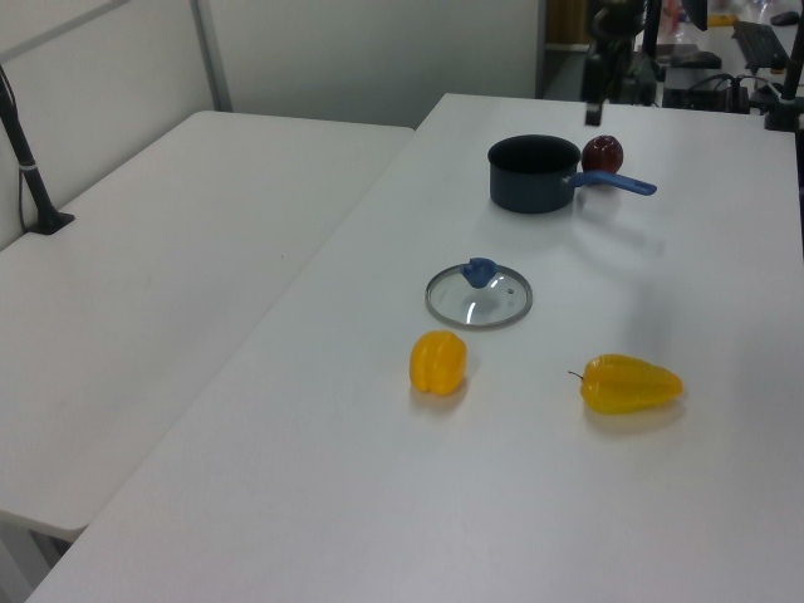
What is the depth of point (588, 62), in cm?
97.2
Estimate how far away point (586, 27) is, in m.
0.992
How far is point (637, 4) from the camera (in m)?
0.949
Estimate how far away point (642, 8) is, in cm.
96.0
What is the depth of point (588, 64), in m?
0.973
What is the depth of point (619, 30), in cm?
96.5
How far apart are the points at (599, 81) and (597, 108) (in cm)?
4.9
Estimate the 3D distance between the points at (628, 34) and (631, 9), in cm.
3.2
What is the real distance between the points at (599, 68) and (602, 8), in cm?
7.3
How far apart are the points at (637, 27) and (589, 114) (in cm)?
12.2
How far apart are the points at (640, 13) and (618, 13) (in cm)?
3.1
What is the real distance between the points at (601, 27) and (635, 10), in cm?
4.4
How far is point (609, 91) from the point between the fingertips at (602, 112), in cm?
4.5
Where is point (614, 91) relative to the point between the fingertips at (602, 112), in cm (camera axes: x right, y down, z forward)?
2.3, -3.5, 1.8
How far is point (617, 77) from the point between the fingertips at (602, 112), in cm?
5.6
